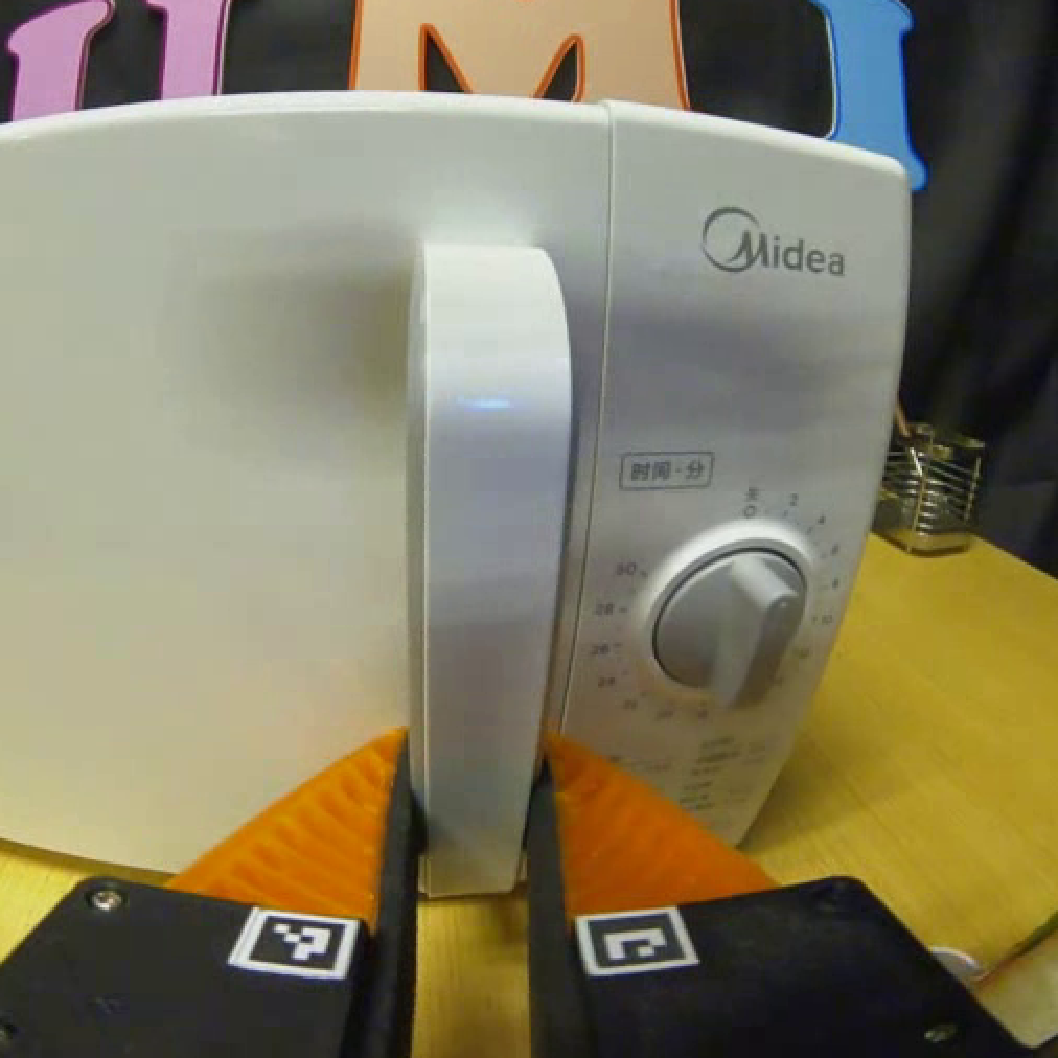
camera range to the upright door handle at pixel (490, 525): 86 mm
gripper opening for the upright door handle at pixel (490, 525): 20 mm
the white microwave at pixel (67, 463)/the holder at pixel (935, 484) farther from lens: the holder
